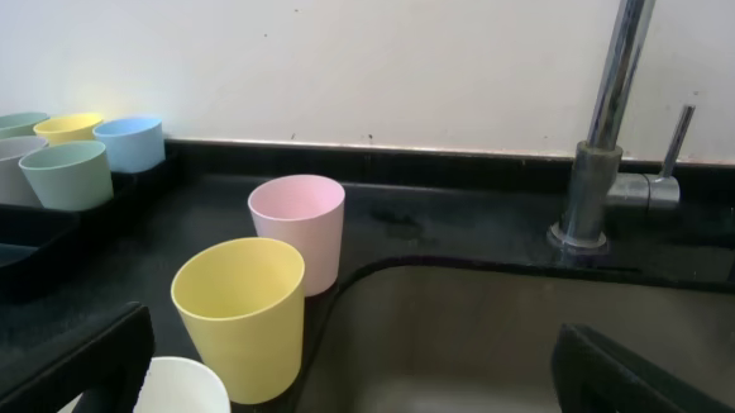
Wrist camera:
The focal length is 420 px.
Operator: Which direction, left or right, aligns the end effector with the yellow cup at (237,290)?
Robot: left
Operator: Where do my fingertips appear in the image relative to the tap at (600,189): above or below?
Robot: below
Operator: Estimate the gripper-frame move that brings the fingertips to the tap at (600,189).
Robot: right by 8.5 inches, down by 3.9 inches and forward by 10.2 inches
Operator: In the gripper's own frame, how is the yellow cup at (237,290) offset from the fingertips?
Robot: left by 3.2 inches, down by 4.7 inches and forward by 5.7 inches
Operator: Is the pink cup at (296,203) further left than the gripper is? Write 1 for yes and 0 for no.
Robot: 1
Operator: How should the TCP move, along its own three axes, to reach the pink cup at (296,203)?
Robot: left by 2.1 inches, down by 4.3 inches and forward by 9.7 inches
